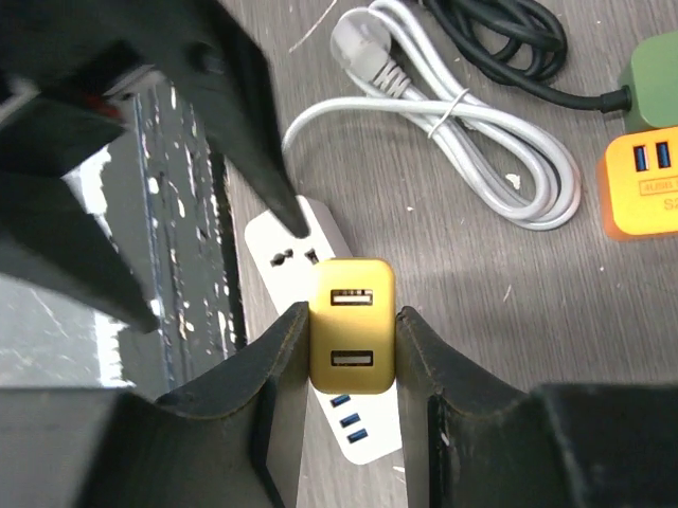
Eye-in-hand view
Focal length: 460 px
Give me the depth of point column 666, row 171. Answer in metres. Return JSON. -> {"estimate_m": 0.204}
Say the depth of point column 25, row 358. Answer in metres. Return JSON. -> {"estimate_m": 0.399}
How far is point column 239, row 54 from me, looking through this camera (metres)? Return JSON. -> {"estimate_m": 0.157}
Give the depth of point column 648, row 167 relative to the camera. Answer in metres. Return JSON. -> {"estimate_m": 0.207}
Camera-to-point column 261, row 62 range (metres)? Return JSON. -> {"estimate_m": 0.181}
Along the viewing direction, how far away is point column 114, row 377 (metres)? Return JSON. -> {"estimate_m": 0.360}
